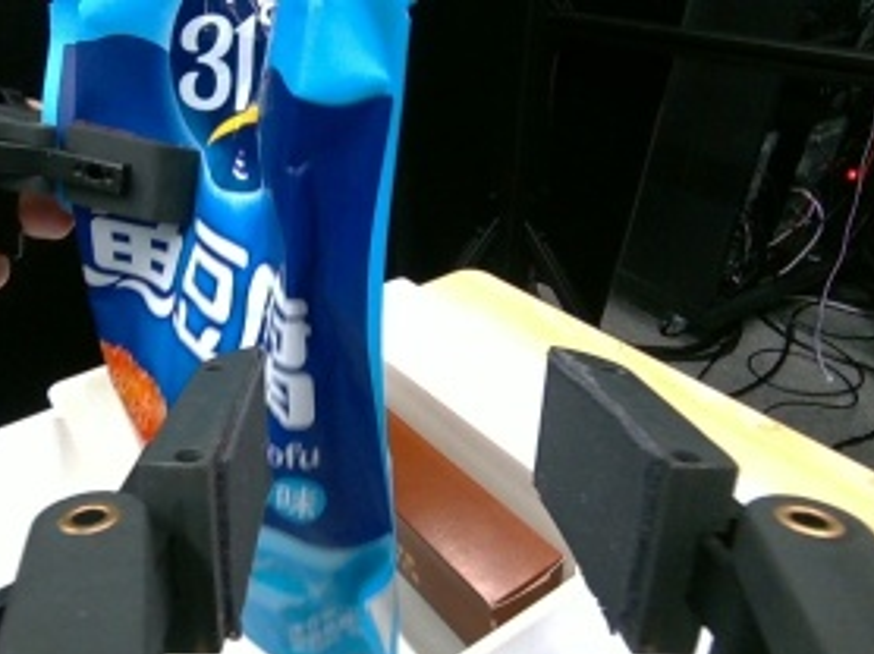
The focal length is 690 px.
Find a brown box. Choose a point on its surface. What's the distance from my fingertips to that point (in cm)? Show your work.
Where the fingertips would meet: at (398, 416), depth ≈ 11.2 cm
Brown box: at (466, 545), depth ≈ 33.9 cm
Forward = object depth − fingertip depth = 33.9 − 11.2 = 22.7 cm
Right of the fingertips ≈ 5.2 cm
Down from the fingertips ≈ 7.7 cm
Straight-line distance = √(forward² + right² + down²) = √(22.7² + 5.2² + 7.7²) = 24.5 cm
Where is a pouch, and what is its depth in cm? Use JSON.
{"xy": [309, 237], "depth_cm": 15.2}
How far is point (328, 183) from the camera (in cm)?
14.6
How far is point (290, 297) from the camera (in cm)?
15.8
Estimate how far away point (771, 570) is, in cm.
6.1
